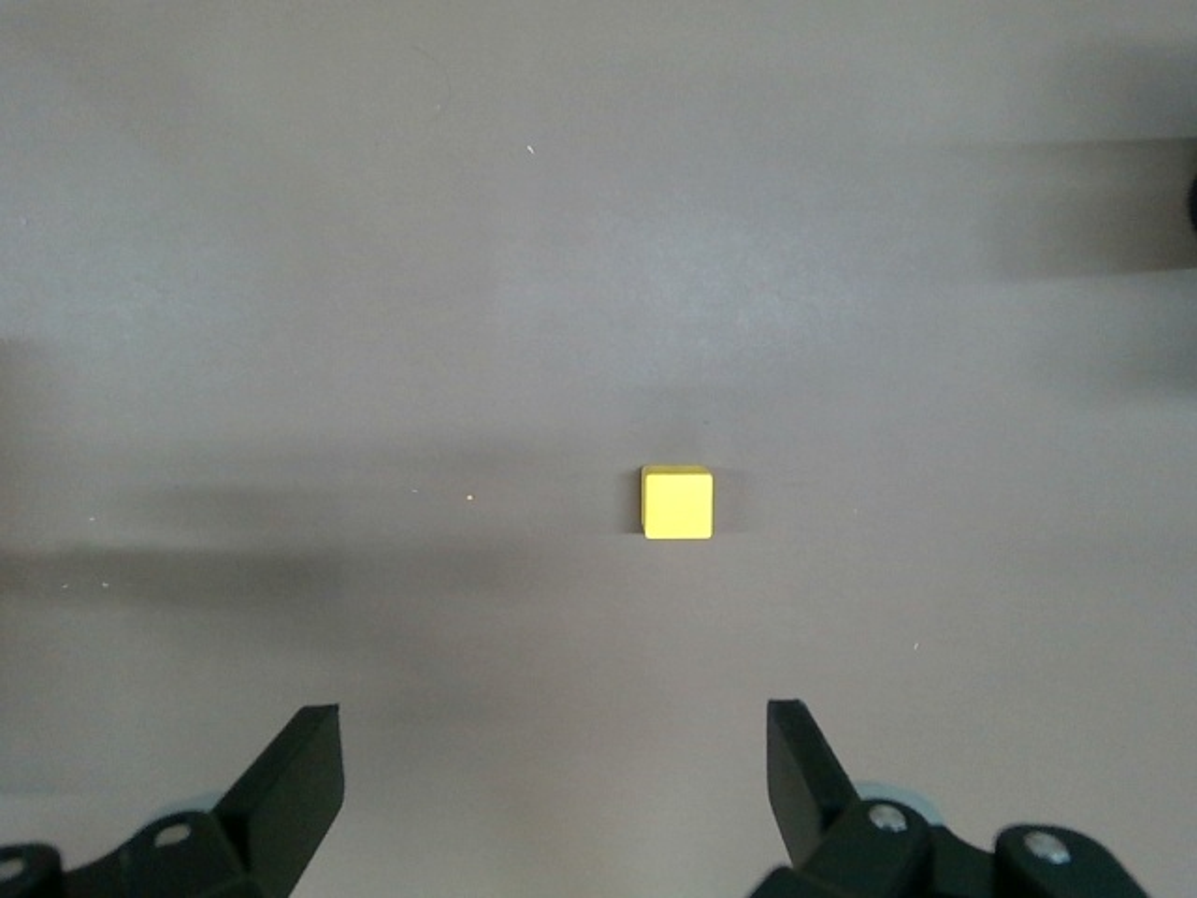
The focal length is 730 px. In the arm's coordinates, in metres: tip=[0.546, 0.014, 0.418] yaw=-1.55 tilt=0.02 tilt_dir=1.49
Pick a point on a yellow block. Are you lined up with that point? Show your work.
Yellow block: at (677, 504)
Spot straight below the gripper: (593, 465)
Error right in the image ≈ 0.065 m
Error up in the image ≈ -0.022 m
Image right, in the arm's axes = (cos(yaw), sin(yaw)) = (cos(-1.55), sin(-1.55)) = (0.021, -1.000)
Image up, in the arm's axes = (-sin(yaw), cos(yaw)) = (1.000, 0.021)
Move = error right × image right + error up × image up = 0.065 × (0.021, -1.000) + (-0.022) × (1.000, 0.021) = (-0.021, -0.065) m
Target = tip + move = (0.546, 0.014) + (-0.021, -0.065) = (0.525, -0.051) m
Distance to move = √((-0.021)² + (-0.065)²) = 0.068 m
Lined up (within 0.02 m)? 0.068 ≥ 0.02, so no
